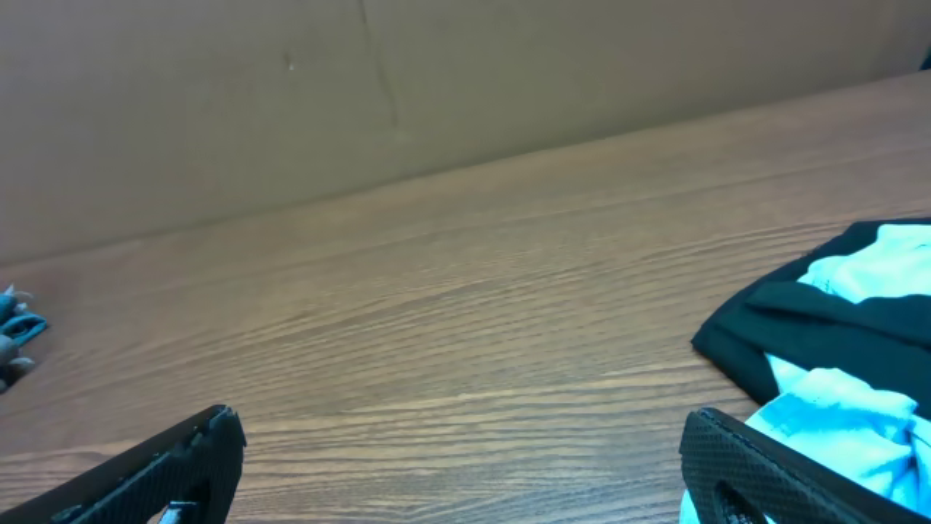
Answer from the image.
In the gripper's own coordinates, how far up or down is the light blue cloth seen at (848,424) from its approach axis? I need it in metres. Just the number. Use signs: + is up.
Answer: -0.081
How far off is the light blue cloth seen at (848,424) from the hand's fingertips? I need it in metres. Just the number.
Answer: 0.209
